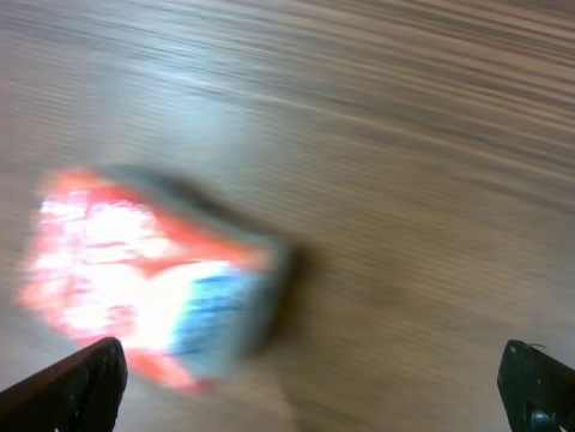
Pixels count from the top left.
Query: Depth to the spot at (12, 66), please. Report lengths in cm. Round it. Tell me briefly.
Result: The spot at (12, 66) appears at a camera distance of 15 cm.
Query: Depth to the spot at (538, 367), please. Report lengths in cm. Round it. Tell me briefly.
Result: The spot at (538, 367) appears at a camera distance of 8 cm.
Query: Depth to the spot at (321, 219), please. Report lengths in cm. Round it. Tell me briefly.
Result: The spot at (321, 219) appears at a camera distance of 13 cm.
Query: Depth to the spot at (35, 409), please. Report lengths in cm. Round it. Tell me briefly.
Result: The spot at (35, 409) appears at a camera distance of 7 cm.
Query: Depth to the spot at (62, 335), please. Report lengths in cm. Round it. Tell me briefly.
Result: The spot at (62, 335) appears at a camera distance of 16 cm.
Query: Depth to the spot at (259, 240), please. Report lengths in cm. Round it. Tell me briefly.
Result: The spot at (259, 240) appears at a camera distance of 13 cm.
